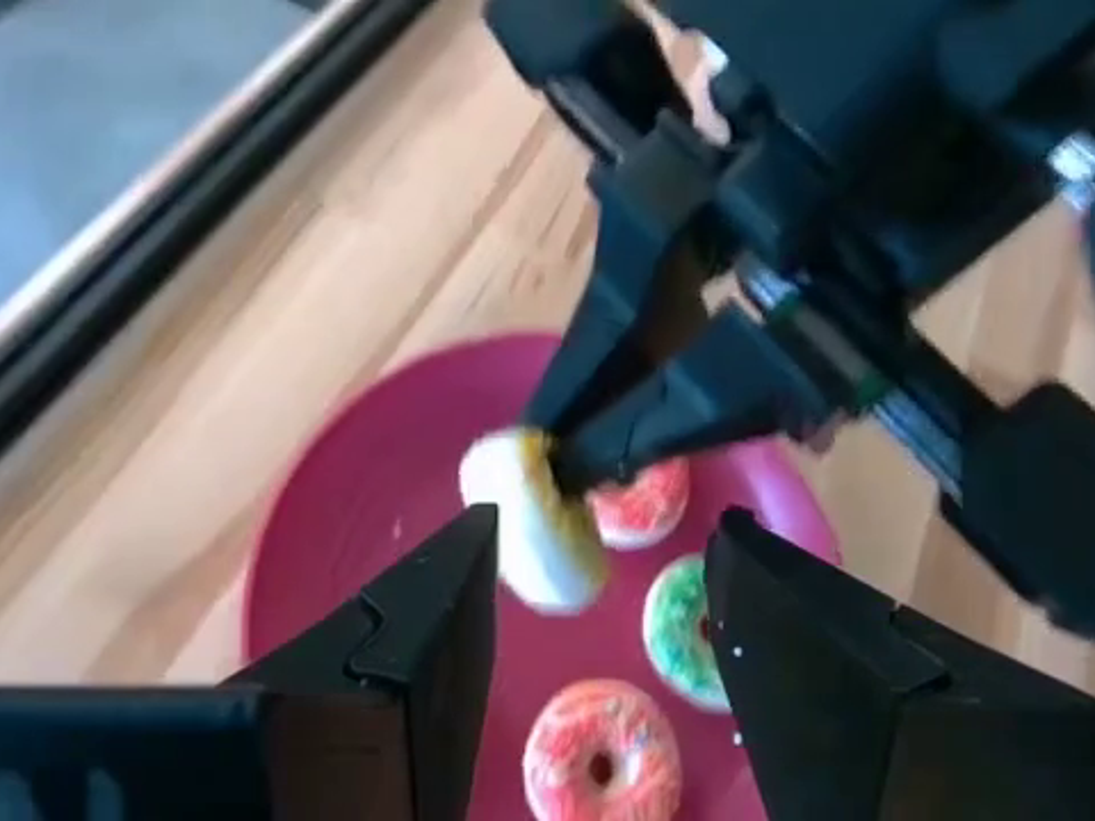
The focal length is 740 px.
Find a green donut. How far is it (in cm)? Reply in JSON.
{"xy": [676, 648], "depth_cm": 24.3}
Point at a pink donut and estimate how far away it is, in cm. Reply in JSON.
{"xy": [601, 753], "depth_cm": 23.0}
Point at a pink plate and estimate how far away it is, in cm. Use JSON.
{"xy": [368, 498], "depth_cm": 26.5}
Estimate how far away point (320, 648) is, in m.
0.064
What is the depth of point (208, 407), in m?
0.281
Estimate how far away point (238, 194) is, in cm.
32.3
